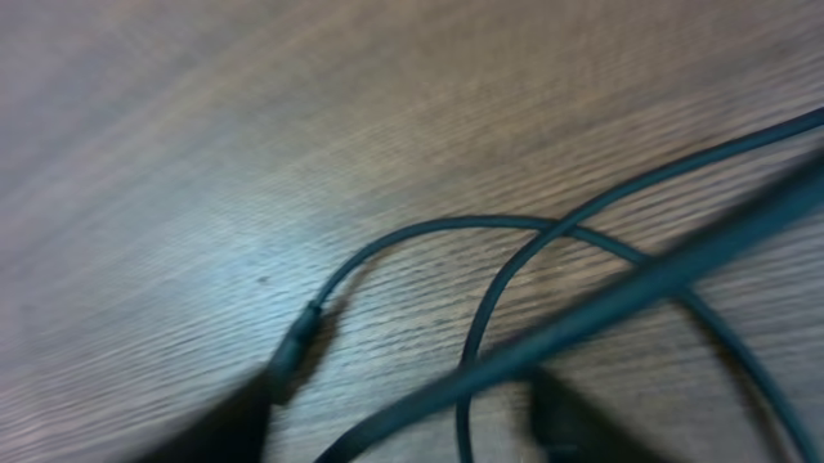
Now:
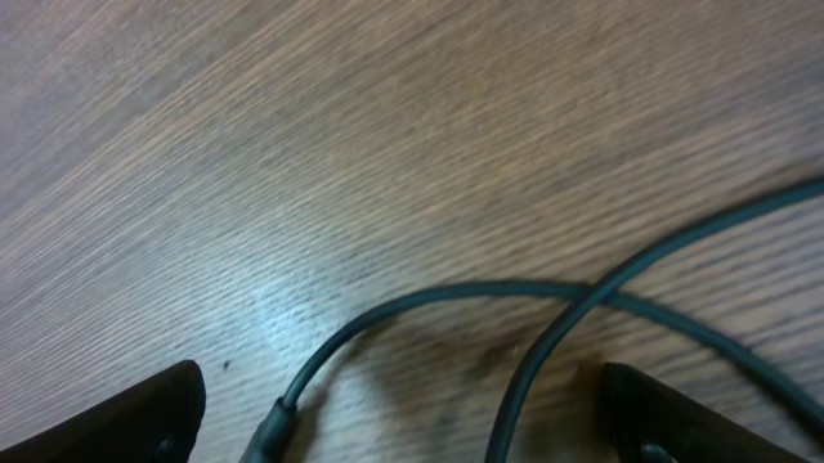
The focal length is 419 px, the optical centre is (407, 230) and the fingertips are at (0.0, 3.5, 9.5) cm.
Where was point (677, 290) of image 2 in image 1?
[623, 226]
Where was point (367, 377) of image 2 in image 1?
[380, 289]
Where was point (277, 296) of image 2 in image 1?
[309, 226]
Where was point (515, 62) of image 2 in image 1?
[515, 44]
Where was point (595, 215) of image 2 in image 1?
[567, 168]
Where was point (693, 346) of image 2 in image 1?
[631, 268]
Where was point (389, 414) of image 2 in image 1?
[396, 318]
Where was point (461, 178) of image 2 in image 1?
[465, 136]
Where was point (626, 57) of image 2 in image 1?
[601, 46]
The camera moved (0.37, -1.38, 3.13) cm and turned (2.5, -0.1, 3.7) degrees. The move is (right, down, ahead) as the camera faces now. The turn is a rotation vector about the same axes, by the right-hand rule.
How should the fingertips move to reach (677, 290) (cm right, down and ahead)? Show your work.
In image 1: (623, 226)
Lens distortion: small
With the camera's turn undone = (623, 226) rotated by (-2.5, 0.1, -3.7) degrees = (624, 230)
Disparity in y = 230 − 290 = -60 px
Pixels from centre = 230 − 230 = 0 px
Depth = (focal length × move down − pixels from centre × move ahead) / disparity = (419 × (-1.38) − 0 × 3.13) / (-60) = (-578.22 − 0) / (-60) = -578.22 / (-60) = 9.6 cm
Right of the camera = (x − centre x) × depth / focal length = (677 − 407) × 9.6 / 419 = 6.2 cm
Down from the camera = (y − centre y) × depth / focal length = (290 − 230) × 9.6 / 419 = 1.4 cm
From the fingertips = (right, down, depth) − fingertips = (6.2, 1.4, 9.6) − (0.0, 3.5, 9.5) = (6.2, -2.1, 0.1) cm
Is that point where the fingertips would close? no
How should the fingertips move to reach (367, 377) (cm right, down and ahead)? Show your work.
In image 1: (380, 289)
Lens distortion: small
With the camera's turn undone = (380, 289) rotated by (-2.5, 0.1, -3.7) degrees = (385, 309)
Disparity in y = 309 − 377 = -68 px
Pixels from centre = 309 − 230 = 79 px
Depth = (focal length × move down − pixels from centre × move ahead) / disparity = (419 × (-1.38) − 79 × 3.13) / (-68) = (-578.22 − 247.27) / (-68) = -825.49 / (-68) = 12.1 cm
Right of the camera = (x − centre x) × depth / focal length = (367 − 407) × 12.1 / 419 = -1.2 cm
Down from the camera = (y − centre y) × depth / focal length = (377 − 230) × 12.1 / 419 = 4.2 cm
From the fingertips = (right, down, depth) − fingertips = (-1.2, 4.2, 12.1) − (0.0, 3.5, 9.5) = (-1.2, 0.7, 2.6) cm
Is that point where the fingertips would close? no
